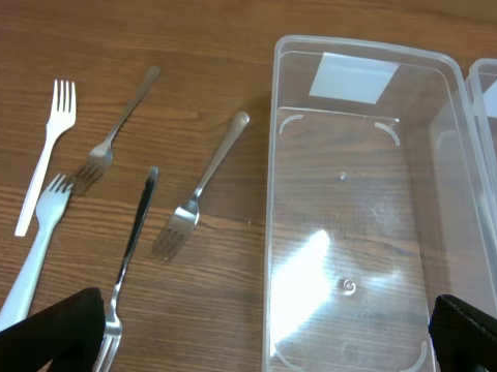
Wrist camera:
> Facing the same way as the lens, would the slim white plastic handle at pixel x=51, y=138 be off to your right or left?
left
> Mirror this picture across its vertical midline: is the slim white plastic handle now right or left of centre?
right
